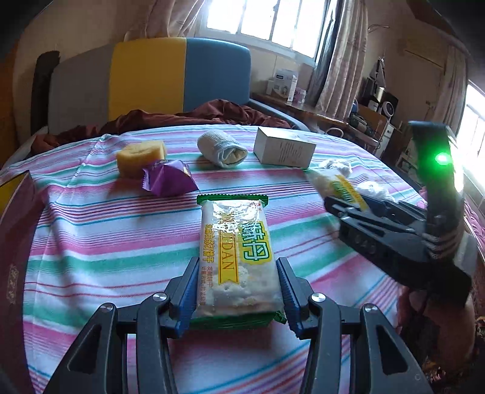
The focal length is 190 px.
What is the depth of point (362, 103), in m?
1.626
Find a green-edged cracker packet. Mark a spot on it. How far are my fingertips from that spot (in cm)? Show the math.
Where the fingertips would meet: pixel (237, 260), depth: about 13.1 cm
Green-edged cracker packet: pixel (237, 255), depth: about 10.9 cm
Forward = object depth - fingertip depth = 10.9 - 13.1 = -2.2 cm
Right of the fingertips: about 0.0 cm
Down from the fingertips: about -0.9 cm
Distance = sqrt(forward^2 + right^2 + down^2) = sqrt((-2.2)^2 + 0.0^2 + (-0.9)^2) = 2.4 cm
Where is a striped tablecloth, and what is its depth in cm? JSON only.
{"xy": [91, 242], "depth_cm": 12.3}
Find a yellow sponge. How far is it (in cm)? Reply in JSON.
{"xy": [140, 156], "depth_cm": 18.3}
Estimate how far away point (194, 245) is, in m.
0.146
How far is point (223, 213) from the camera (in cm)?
13.2
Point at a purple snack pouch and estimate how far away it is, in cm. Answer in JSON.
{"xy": [168, 181], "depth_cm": 17.3}
